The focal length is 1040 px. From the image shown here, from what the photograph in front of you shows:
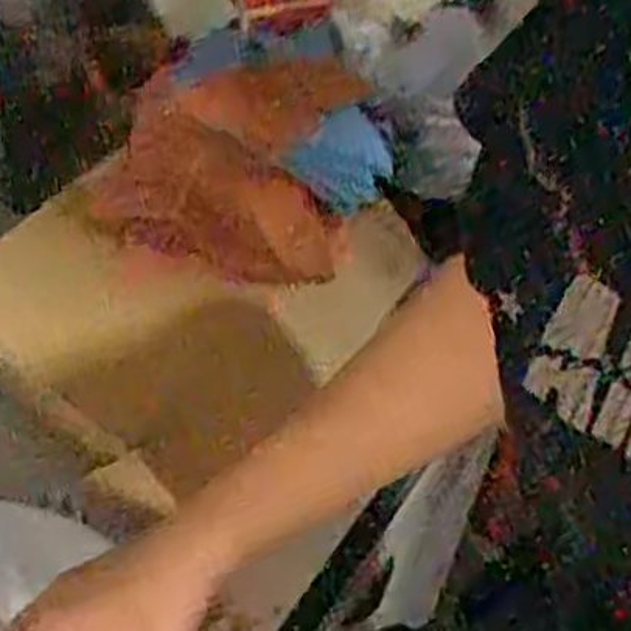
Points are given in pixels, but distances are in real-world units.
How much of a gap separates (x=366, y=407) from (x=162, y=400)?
0.314 m

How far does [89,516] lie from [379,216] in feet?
1.034

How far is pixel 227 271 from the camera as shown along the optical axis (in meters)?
0.779

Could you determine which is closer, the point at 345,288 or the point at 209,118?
the point at 209,118

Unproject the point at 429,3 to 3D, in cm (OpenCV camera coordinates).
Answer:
(8.7, -24.1, 80.8)

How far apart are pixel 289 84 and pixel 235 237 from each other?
12.6 cm

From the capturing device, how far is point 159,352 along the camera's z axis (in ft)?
2.574

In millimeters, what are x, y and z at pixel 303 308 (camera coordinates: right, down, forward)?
(-10, -6, 822)

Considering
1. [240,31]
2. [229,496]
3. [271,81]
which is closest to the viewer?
[229,496]

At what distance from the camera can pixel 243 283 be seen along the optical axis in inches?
31.02

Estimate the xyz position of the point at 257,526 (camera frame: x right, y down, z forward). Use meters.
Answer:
(-0.029, 0.105, 0.521)

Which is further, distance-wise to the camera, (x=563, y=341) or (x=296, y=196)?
(x=296, y=196)

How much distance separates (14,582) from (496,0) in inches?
21.43

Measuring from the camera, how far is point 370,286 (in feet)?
2.765

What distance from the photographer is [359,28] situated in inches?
32.12

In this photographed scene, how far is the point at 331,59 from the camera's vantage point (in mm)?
806

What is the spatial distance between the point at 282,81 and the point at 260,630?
0.400 metres

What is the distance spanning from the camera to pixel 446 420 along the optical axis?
1.739ft

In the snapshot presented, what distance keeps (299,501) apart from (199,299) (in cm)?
28.3

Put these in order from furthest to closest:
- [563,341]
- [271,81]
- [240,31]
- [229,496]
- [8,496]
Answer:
[240,31]
[271,81]
[8,496]
[229,496]
[563,341]

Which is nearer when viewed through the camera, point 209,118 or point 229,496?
point 229,496

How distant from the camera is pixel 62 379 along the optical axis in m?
0.763

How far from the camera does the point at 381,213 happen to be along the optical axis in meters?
0.810
